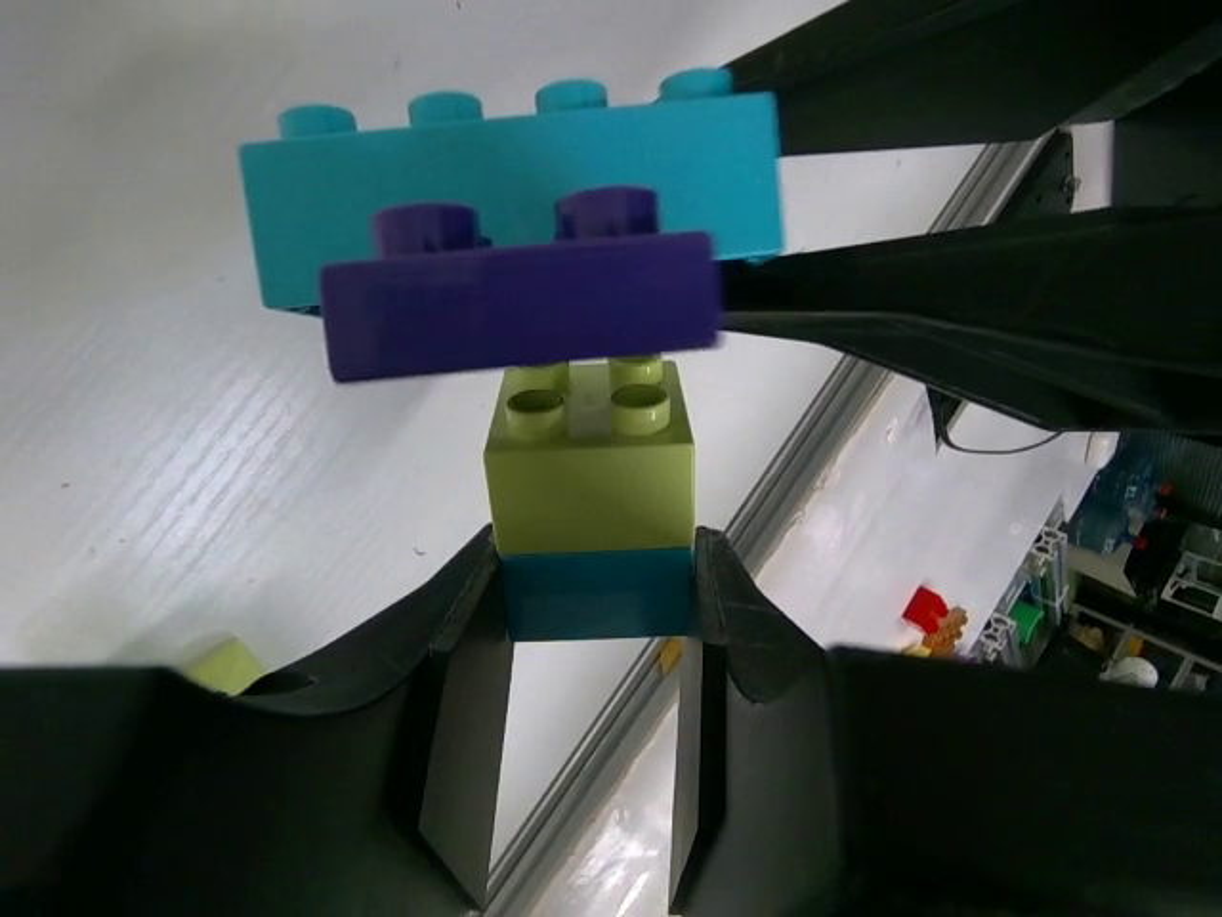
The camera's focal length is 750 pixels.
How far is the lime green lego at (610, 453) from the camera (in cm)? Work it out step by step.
Real size ≈ 3.1 cm
Endpoints: (485, 460), (693, 450)
Apparent size = √((693 − 485)² + (460 − 450)²) = 208 px
Depth = focal length × real size ÷ apparent size = 750 × 3.1 ÷ 208 = 11.2 cm
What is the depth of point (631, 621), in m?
0.096
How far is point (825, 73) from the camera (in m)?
0.099
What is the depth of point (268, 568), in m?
0.224
